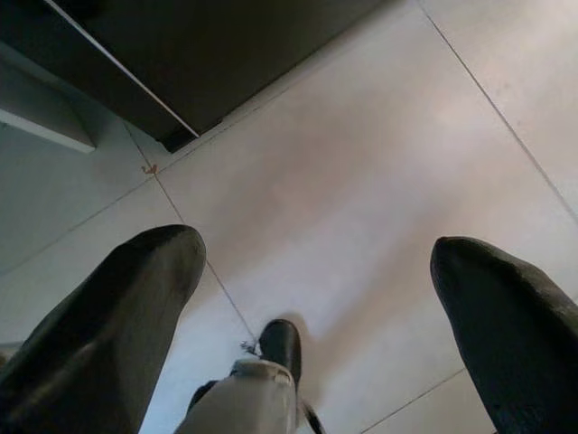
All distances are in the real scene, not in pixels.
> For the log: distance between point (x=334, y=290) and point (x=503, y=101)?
475 mm
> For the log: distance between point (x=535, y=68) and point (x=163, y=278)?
832 mm
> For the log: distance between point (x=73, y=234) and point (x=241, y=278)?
315 mm
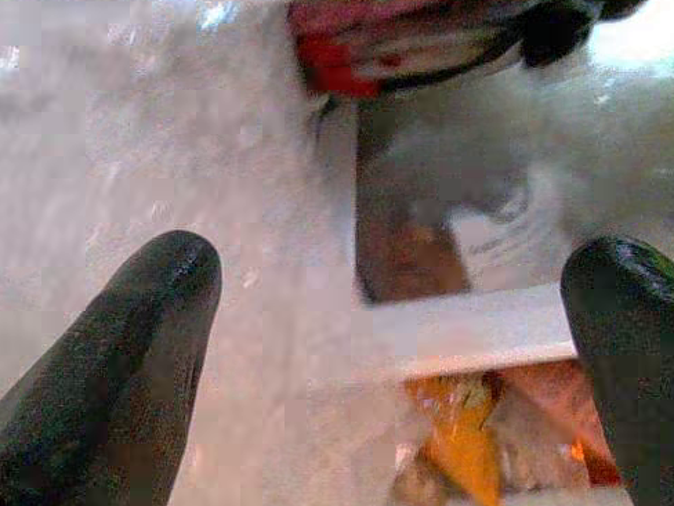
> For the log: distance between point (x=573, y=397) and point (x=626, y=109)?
187 mm
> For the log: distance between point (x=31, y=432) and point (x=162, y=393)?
17 mm
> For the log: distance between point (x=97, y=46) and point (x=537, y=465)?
362 mm
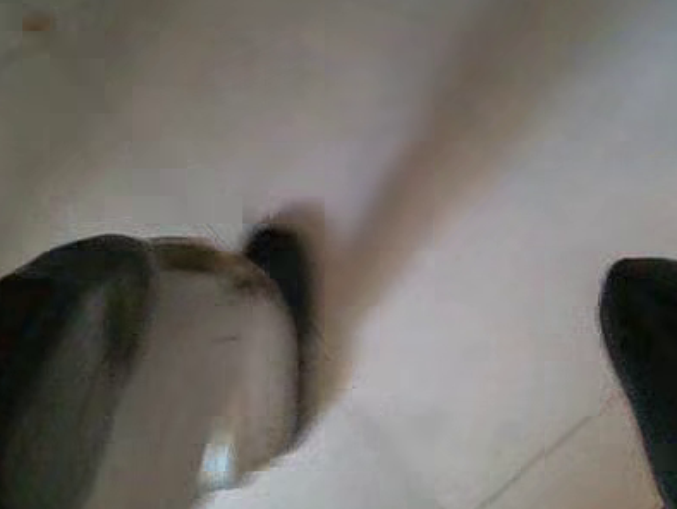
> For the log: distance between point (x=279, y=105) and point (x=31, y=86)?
214 mm
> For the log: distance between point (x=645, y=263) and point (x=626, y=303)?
6 mm
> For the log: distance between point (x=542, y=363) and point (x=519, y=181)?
170 mm
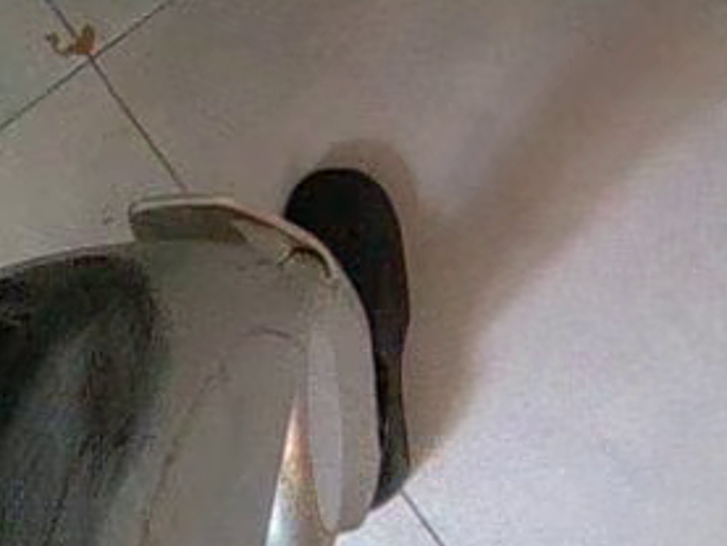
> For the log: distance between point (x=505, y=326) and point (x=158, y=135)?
232 mm
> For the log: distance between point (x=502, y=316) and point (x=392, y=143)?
121 mm
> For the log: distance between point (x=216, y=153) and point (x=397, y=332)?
149 mm
